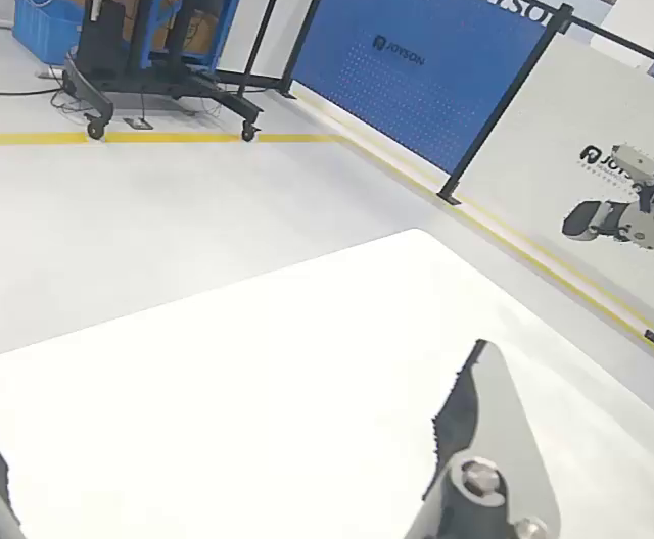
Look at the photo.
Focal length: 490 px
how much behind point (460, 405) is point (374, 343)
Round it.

Around 0.5 m.

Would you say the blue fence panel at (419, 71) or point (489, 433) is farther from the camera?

The blue fence panel at (419, 71).

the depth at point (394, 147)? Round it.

Around 3.7 m.

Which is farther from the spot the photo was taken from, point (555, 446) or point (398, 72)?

Point (398, 72).

